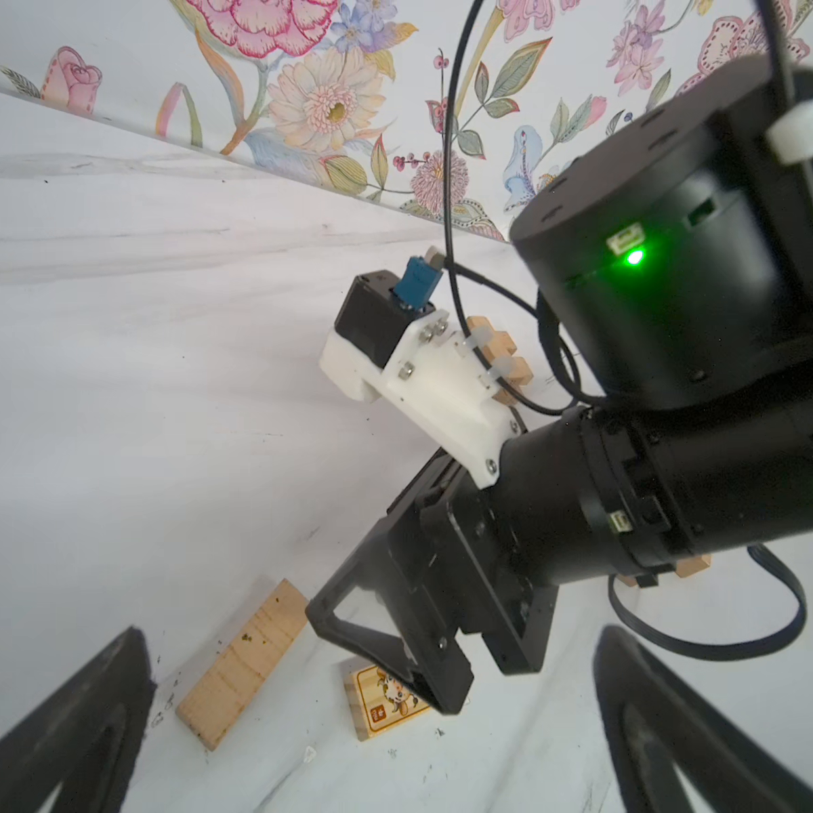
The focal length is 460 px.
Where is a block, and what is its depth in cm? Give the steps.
Pixel: (211, 706)
Edges: (226, 647), (265, 679)
Apparent span = √((265 - 226)² + (679 - 647)²) = 50 px
Actual span ≈ 2.4 cm
Distance = focal length · actual span / apparent span = 460 · 2.4 / 50 = 22.1 cm
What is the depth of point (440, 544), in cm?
16.0
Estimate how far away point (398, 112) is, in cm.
58.5
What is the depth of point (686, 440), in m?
0.138
